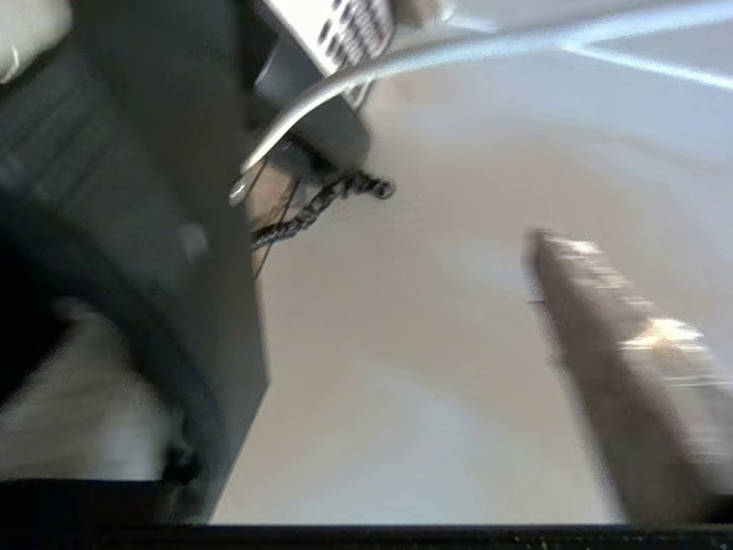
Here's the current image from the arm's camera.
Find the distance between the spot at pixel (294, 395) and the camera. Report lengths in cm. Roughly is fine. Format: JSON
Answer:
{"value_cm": 44}
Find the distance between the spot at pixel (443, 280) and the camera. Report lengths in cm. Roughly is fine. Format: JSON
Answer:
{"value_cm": 40}
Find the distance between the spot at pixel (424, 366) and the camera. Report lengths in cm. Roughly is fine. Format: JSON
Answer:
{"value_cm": 40}
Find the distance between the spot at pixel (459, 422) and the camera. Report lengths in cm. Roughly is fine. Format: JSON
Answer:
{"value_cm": 39}
